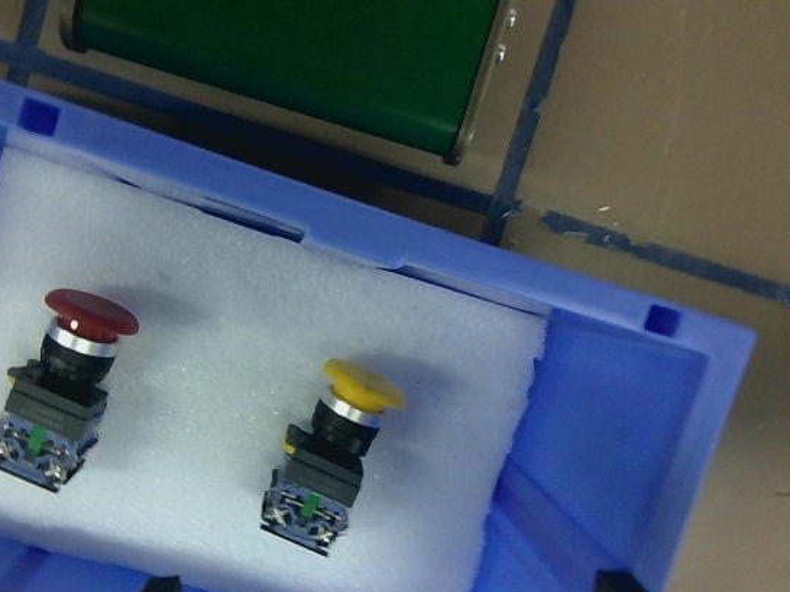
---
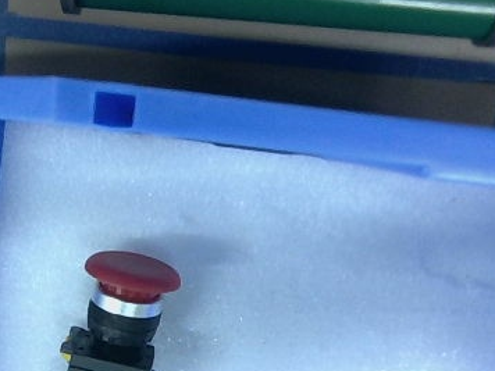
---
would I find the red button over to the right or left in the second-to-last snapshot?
left
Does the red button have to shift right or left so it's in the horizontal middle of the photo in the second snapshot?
right
